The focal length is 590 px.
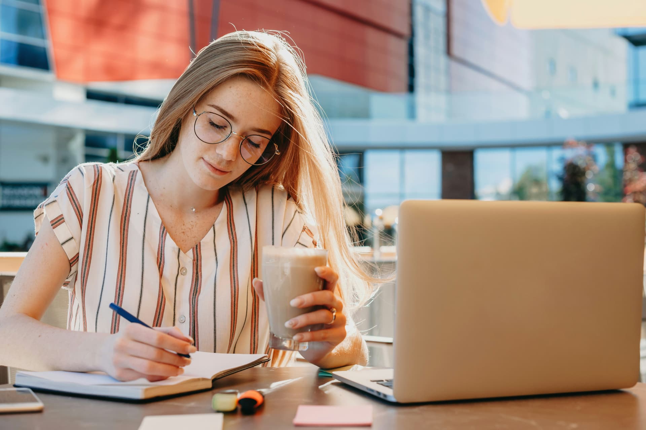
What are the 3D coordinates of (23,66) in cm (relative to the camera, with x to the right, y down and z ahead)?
(-562, -280, 1099)

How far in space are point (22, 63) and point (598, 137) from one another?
12.4 meters

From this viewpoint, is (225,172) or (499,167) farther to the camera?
(499,167)

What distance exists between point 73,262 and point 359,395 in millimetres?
782

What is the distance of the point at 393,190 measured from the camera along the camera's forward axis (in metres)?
15.7

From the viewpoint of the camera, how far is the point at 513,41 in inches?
770

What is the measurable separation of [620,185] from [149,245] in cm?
1445

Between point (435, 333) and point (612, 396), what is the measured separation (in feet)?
1.14

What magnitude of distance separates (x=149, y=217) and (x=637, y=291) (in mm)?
1047

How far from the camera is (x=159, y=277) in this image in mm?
1368

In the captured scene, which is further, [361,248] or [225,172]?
[361,248]

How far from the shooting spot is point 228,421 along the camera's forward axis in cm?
76

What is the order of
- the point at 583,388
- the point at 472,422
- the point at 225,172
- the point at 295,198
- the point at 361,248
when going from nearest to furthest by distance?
the point at 472,422 → the point at 583,388 → the point at 225,172 → the point at 295,198 → the point at 361,248

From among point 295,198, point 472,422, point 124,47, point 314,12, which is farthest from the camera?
point 314,12

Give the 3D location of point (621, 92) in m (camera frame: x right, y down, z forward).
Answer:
(6.92, -2.84, 13.55)

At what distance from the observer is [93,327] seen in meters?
1.37

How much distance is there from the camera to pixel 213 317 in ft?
4.52

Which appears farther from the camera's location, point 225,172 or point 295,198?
point 295,198

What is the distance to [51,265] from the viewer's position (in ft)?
4.14

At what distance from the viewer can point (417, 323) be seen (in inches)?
30.9

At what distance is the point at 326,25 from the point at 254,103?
36.4 ft

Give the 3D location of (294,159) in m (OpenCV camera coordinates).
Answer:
(-0.08, -0.15, 1.61)

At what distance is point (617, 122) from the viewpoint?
1340 cm
